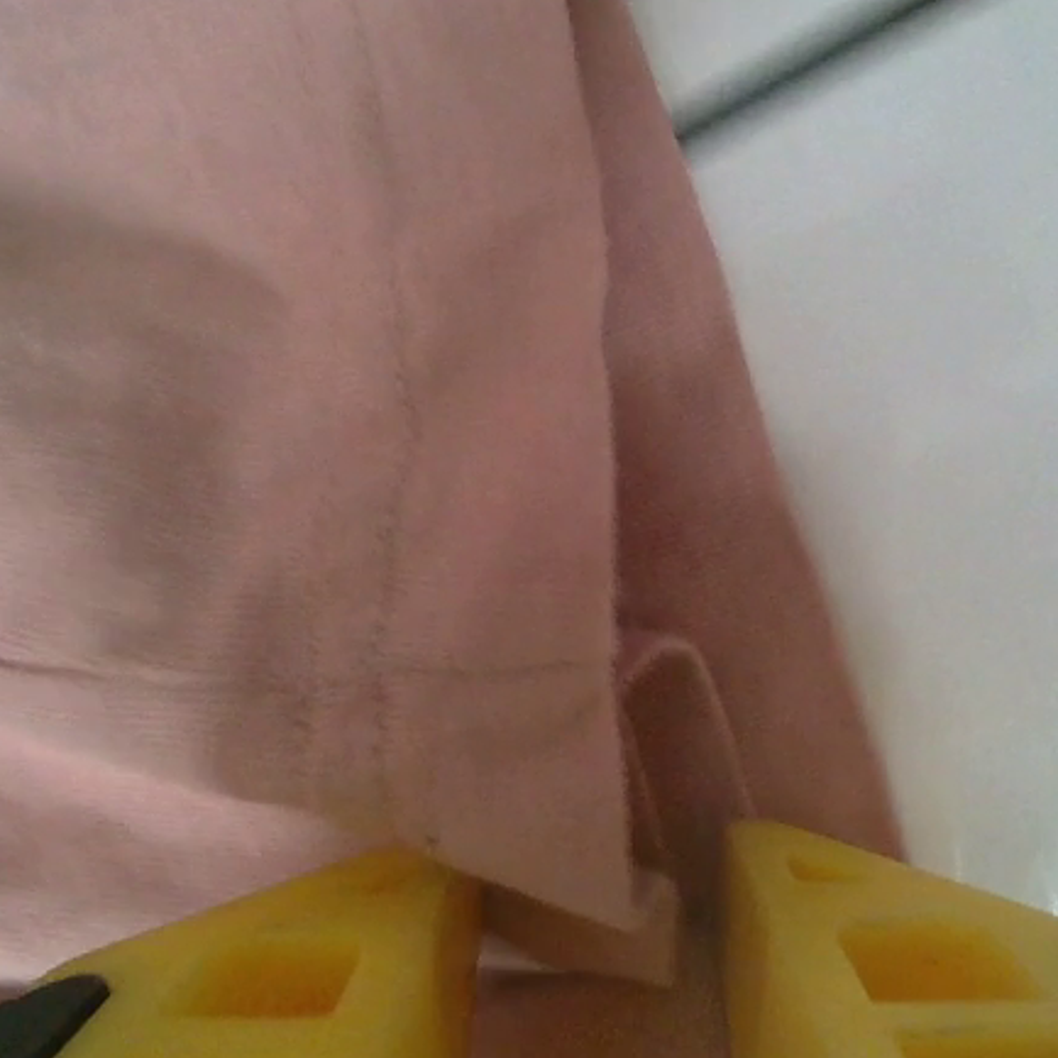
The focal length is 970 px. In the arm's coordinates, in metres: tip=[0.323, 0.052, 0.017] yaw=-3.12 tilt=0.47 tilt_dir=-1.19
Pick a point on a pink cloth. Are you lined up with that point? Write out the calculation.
Pink cloth: at (289, 497)
Where the gripper would land: (594, 877)
Gap right in the image ≈ -0.031 m
Gap up in the image ≈ 0.038 m
Image right, in the arm's axes = (cos(yaw), sin(yaw)) = (cos(-3.12), sin(-3.12)) = (-1.000, -0.022)
Image up, in the arm's axes = (-sin(yaw), cos(yaw)) = (0.022, -1.000)
Move = gap right × image right + gap up × image up = -0.031 × (-1.000, -0.022) + 0.038 × (0.022, -1.000) = (0.032, -0.037) m
New position = tip + move = (0.323, 0.052) + (0.032, -0.037) = (0.355, 0.015) m
Distance to move = √(0.032² + (-0.037)²) = 0.049 m
Lined up (within 0.02 m)? 0.049 ≥ 0.02, so no
